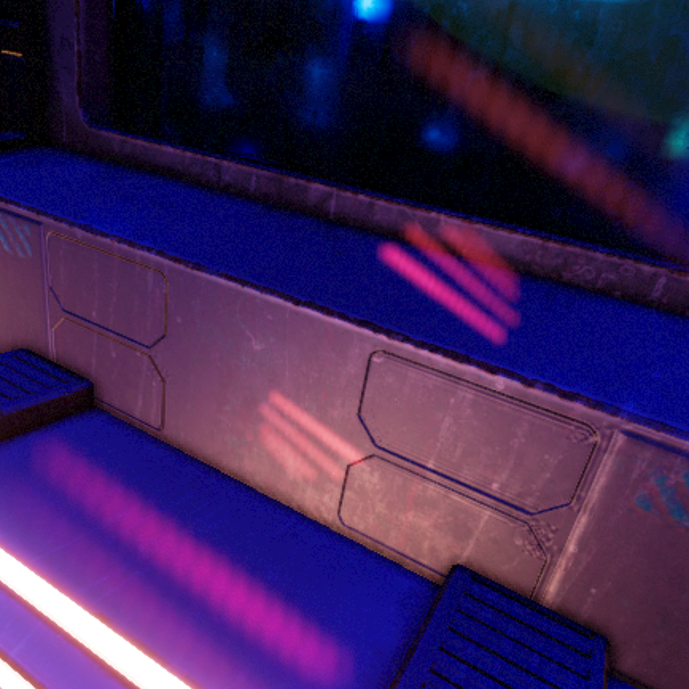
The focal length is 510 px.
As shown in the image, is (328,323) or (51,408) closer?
(328,323)

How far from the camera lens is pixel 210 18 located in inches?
84.8

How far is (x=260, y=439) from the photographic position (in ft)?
5.22

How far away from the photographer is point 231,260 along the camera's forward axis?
1.59 metres

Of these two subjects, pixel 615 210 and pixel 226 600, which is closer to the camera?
pixel 226 600

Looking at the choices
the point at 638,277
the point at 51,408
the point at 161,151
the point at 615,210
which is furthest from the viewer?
the point at 161,151

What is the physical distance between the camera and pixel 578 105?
1574mm

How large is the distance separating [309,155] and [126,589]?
163 centimetres

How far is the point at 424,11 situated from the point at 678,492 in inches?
64.7

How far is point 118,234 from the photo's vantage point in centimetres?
172

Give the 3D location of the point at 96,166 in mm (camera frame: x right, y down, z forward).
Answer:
(-1061, -759, 2299)

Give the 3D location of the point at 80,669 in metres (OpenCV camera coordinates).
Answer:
(-0.55, 0.68, 1.05)

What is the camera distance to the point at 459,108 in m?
1.75

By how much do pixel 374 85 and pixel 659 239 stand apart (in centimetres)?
111

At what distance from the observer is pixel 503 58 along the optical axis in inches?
65.0

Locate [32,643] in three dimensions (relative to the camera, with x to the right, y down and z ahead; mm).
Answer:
(-665, 643, 1094)

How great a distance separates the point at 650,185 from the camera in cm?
152

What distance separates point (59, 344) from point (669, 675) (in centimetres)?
217

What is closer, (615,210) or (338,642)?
(338,642)

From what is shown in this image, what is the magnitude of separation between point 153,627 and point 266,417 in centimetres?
62

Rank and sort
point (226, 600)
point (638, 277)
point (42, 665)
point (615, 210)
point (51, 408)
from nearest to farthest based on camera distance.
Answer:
point (42, 665)
point (226, 600)
point (638, 277)
point (615, 210)
point (51, 408)

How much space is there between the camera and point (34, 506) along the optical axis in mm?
1442

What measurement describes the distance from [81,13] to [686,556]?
114 inches
